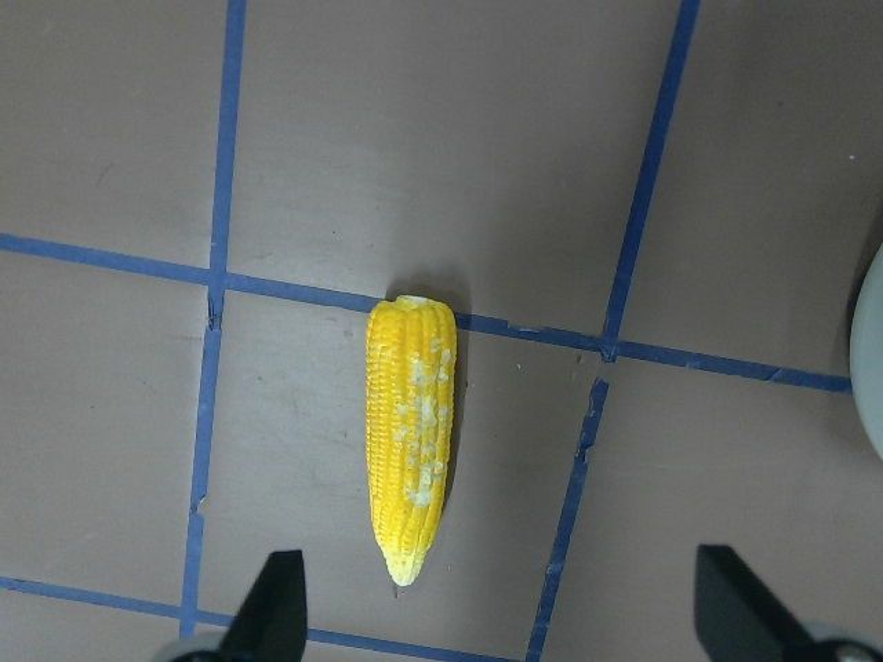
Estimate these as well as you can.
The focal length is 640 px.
[request] What's the actual width across the corn? (in cm) Leave out the unit.
[reply] 4.7
